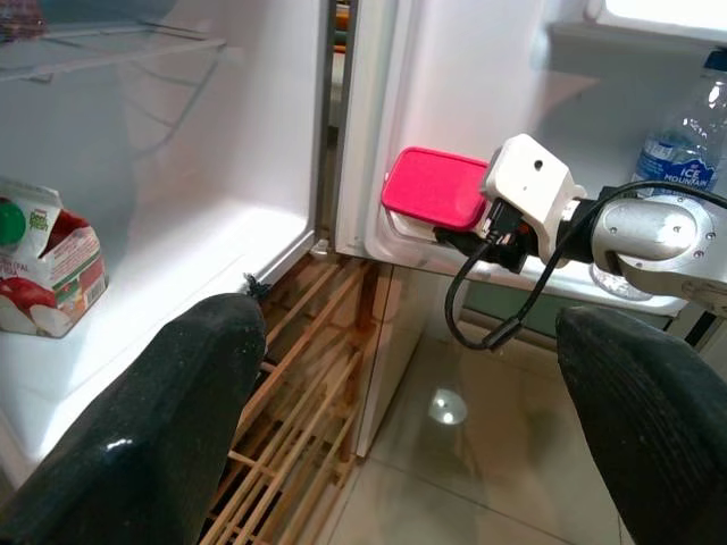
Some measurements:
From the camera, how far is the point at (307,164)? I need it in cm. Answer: It's 48.5 centimeters away.
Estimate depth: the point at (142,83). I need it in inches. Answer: Looks like 18.4 inches.
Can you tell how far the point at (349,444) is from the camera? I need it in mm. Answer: About 855 millimeters from the camera.
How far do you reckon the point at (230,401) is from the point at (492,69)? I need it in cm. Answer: approx 37.9 centimeters
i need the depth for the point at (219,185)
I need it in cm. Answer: Depth: 52.8 centimeters.
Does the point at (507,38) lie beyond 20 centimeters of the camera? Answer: Yes.
